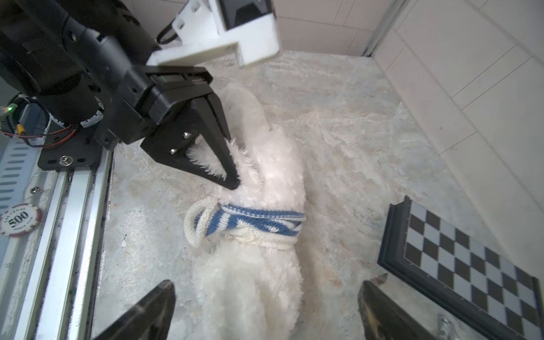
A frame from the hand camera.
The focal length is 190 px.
Input: Checking: how far is the black-and-grey chessboard at (454, 269) from my camera right now?
A. 30 cm
B. 11 cm
C. 18 cm
Output: A.
Input: If you want to line up with the black-and-grey chessboard at (454, 269), is it a left or a right move?
A. left
B. right
Output: B.
